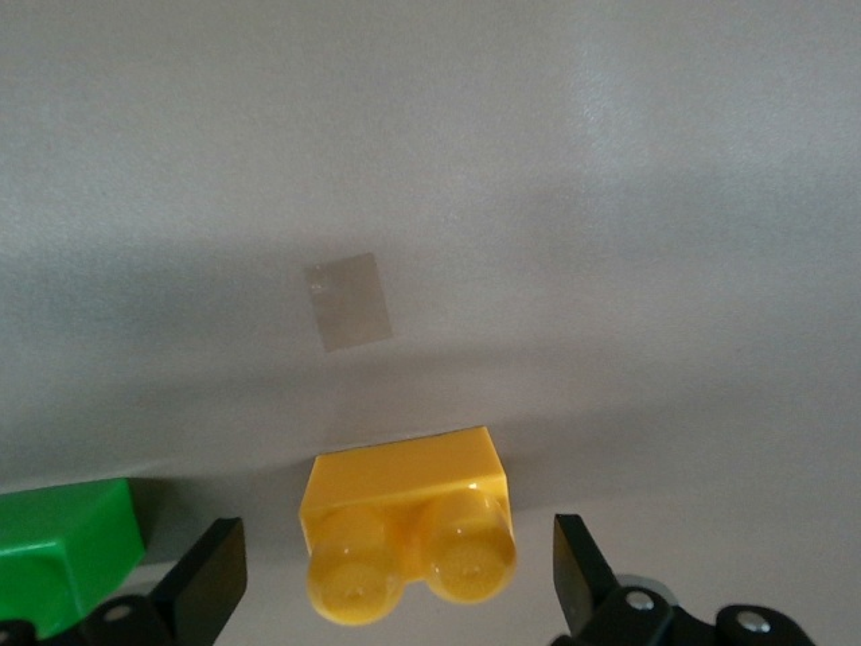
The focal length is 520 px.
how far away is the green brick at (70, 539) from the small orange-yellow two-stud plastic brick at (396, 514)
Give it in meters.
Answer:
0.096
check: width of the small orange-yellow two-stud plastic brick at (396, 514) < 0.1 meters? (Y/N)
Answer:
Y
